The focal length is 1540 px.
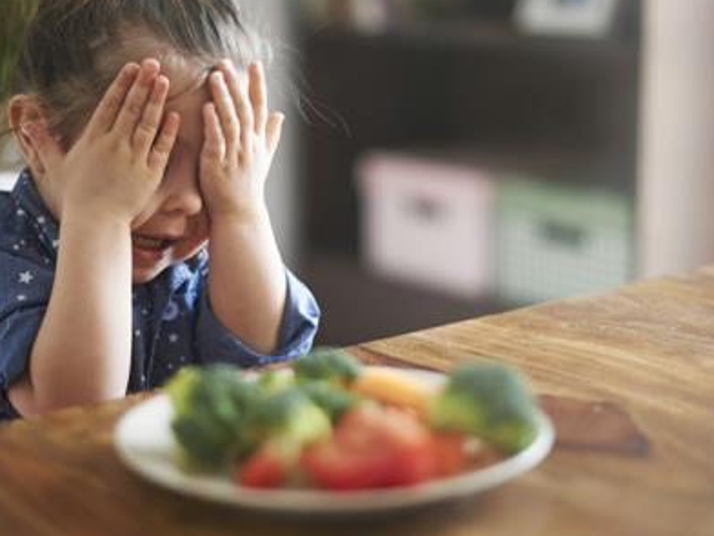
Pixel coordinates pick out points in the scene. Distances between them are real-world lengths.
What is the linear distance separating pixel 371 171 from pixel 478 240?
0.31 meters

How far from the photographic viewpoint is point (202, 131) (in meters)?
1.15

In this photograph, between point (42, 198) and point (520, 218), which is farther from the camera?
point (520, 218)

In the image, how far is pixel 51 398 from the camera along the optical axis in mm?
1109

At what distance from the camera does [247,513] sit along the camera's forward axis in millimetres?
766

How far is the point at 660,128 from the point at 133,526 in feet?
5.88

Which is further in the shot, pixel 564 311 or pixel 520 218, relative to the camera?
pixel 520 218

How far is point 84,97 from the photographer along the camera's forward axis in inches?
48.1

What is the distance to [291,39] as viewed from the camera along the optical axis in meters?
3.18

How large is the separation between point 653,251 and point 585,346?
1435 mm

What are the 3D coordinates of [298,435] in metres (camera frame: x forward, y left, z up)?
(0.75, 0.03, -0.08)

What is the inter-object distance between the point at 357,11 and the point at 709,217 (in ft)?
2.90

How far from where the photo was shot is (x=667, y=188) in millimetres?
2465

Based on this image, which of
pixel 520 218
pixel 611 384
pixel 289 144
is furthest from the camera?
pixel 289 144

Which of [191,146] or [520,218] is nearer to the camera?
[191,146]

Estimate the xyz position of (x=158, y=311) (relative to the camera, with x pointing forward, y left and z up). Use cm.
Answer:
(129, 17, -4)

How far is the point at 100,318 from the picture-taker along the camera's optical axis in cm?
111

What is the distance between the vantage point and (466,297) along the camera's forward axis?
291 cm

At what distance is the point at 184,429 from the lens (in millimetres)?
776

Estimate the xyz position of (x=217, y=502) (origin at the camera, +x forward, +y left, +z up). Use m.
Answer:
(0.77, 0.07, -0.12)

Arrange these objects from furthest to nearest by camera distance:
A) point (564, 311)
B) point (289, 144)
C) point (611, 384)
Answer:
point (289, 144) → point (564, 311) → point (611, 384)

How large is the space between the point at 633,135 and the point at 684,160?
0.32 feet

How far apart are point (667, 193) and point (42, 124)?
1450 millimetres
